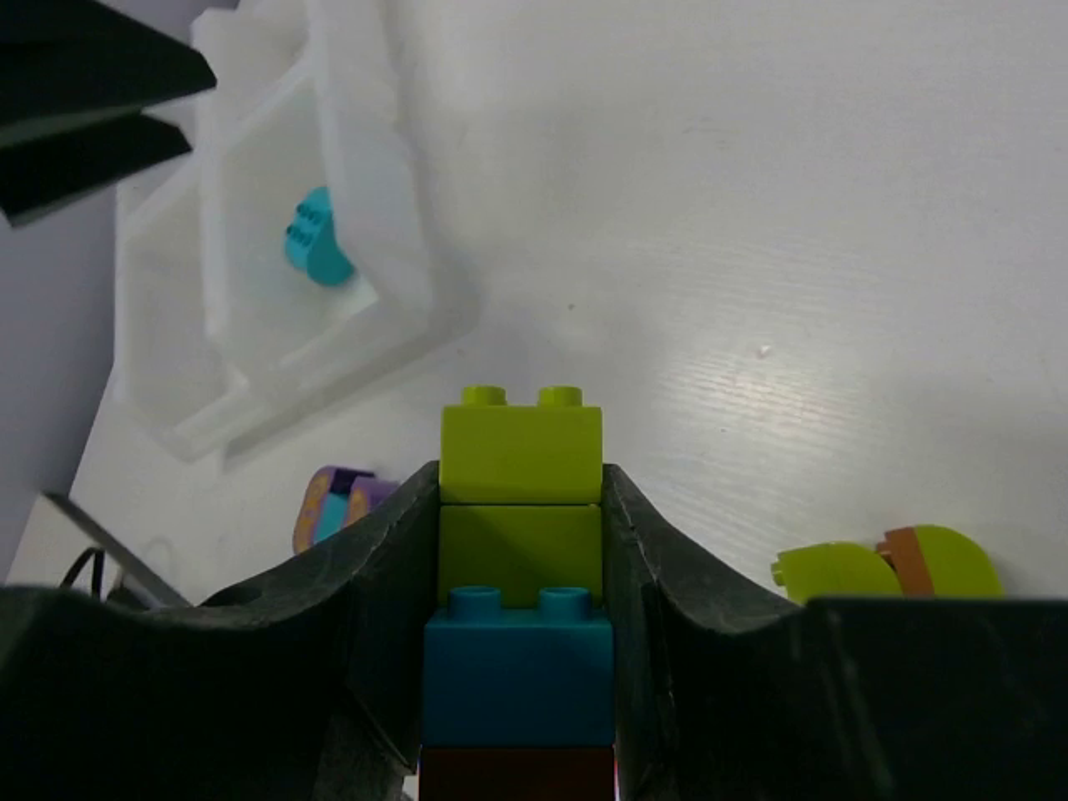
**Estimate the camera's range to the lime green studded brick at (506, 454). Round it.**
5in.

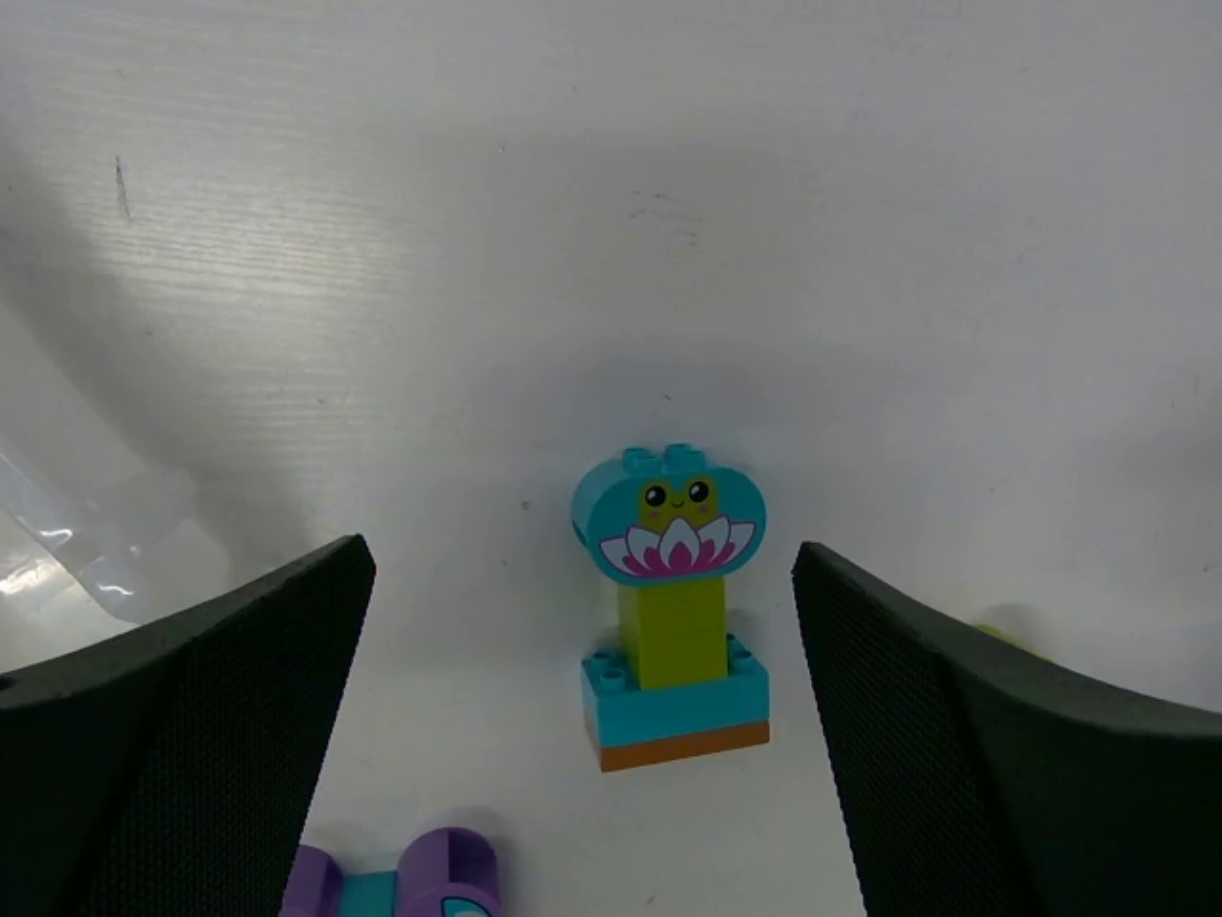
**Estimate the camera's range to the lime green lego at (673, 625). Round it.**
10in.

